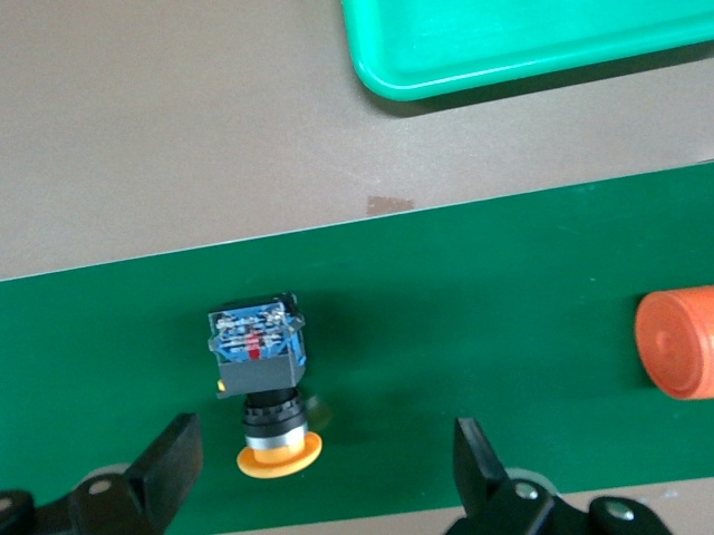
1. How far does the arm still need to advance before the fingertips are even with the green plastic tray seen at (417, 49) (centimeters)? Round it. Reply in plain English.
Around 12 centimeters forward.
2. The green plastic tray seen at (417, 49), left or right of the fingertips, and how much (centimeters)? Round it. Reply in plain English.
Just about 5 centimeters right.
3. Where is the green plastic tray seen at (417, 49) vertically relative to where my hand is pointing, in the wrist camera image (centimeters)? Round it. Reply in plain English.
It's 18 centimeters up.
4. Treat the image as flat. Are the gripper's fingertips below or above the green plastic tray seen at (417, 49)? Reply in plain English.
In the image, the gripper's fingertips are below the green plastic tray seen at (417, 49).
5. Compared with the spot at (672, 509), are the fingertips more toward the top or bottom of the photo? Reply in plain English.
The fingertips are closer to the top edge than the spot at (672, 509).
